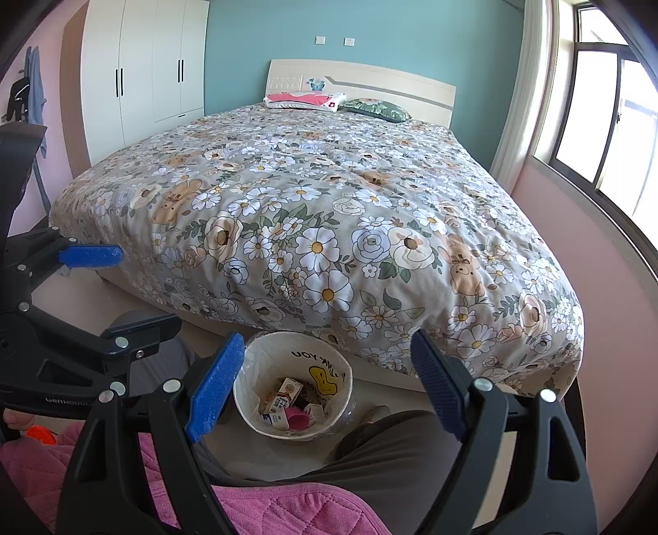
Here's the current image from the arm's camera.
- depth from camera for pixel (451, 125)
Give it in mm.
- Approx. 1858 mm.
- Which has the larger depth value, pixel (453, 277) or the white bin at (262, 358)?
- The white bin at (262, 358).
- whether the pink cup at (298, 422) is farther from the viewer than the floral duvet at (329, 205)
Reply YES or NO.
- YES.
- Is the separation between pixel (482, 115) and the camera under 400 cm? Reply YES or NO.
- YES.
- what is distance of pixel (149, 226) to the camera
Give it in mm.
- Approx. 441 mm.
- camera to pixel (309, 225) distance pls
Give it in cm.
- Approx. 42.5 cm.
